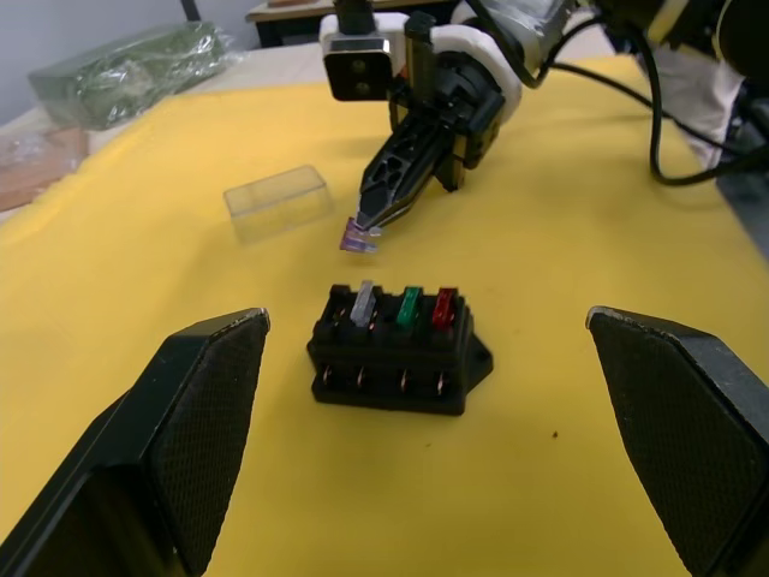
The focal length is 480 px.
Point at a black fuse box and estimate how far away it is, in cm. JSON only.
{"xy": [406, 355], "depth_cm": 18.2}
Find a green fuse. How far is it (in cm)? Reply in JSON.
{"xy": [406, 315], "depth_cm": 18.8}
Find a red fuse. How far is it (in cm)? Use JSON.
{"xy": [445, 305], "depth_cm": 18.6}
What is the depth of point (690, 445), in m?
0.069
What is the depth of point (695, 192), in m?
0.271
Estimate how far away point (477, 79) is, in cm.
26.6
